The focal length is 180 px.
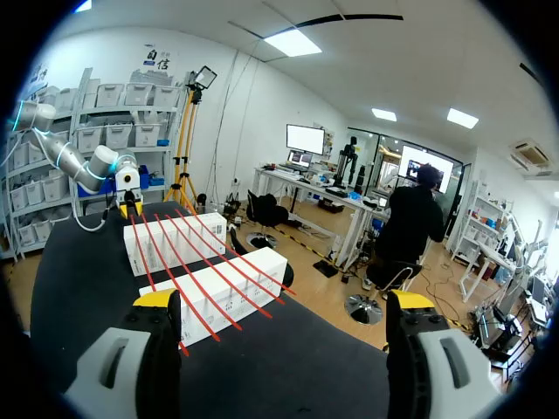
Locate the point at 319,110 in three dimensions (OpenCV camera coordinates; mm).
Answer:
(893, -2617, 4086)

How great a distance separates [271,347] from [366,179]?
596.3cm

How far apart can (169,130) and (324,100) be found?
3883 mm

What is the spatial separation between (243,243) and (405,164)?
6.707ft

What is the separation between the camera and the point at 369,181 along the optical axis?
524.3 centimetres

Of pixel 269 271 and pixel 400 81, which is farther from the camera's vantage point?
pixel 400 81

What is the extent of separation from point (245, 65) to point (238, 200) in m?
2.390

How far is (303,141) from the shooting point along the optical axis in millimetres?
2433

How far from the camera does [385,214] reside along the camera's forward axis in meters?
1.556

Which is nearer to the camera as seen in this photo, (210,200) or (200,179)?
(200,179)

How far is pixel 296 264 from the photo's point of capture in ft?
6.111

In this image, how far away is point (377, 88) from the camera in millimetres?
2433

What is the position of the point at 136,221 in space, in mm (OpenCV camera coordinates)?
(-564, 29, 539)

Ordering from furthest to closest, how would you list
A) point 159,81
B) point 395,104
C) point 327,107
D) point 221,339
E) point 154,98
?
point 327,107 > point 395,104 > point 159,81 > point 154,98 > point 221,339

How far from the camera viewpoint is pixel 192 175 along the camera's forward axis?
239.5 centimetres

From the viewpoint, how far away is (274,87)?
2.837 metres

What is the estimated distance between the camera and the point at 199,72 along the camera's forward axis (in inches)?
48.27

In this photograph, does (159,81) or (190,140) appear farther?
(190,140)

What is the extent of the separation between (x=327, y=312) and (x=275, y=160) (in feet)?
9.960

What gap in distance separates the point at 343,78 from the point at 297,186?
7.641ft

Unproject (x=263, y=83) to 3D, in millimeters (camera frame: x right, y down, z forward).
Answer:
(-361, -2280, 2621)

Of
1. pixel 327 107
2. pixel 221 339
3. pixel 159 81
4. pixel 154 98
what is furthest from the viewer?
pixel 327 107

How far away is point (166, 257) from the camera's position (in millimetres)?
378
